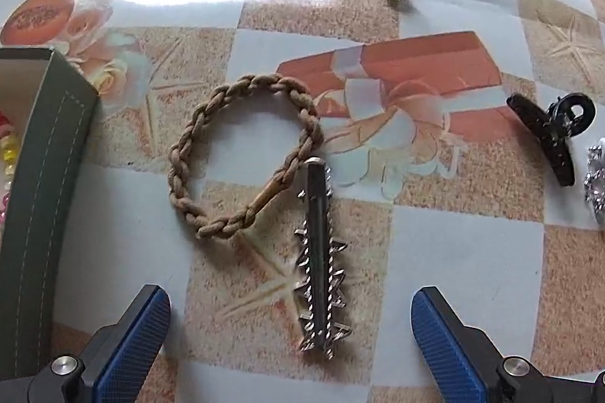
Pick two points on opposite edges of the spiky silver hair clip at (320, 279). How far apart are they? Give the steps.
Actual size ≈ 6.6 cm
Opposite edges: (314, 157), (325, 356)
Apparent size = √((325 - 314)² + (356 - 157)²) = 199 px
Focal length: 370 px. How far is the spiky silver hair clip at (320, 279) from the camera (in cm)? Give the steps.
Distance = focal length · actual size / apparent size = 370 · 6.6 / 199 = 12.3 cm
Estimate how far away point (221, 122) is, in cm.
13.2
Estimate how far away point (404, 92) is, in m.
0.134
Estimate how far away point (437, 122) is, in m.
0.131
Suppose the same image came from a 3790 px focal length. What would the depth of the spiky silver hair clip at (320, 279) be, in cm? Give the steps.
Distance = focal length · actual size / apparent size = 3790 · 6.6 / 199 = 125.7 cm
